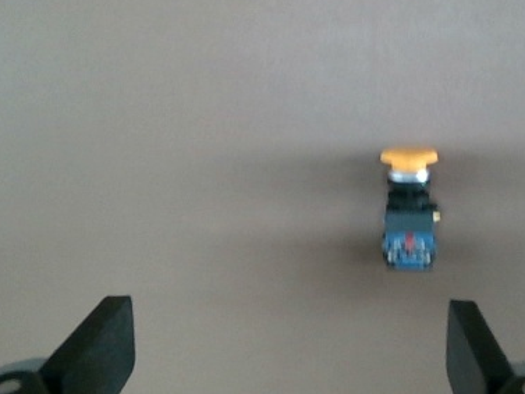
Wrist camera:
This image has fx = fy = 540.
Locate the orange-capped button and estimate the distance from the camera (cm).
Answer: (410,205), 36.1 cm
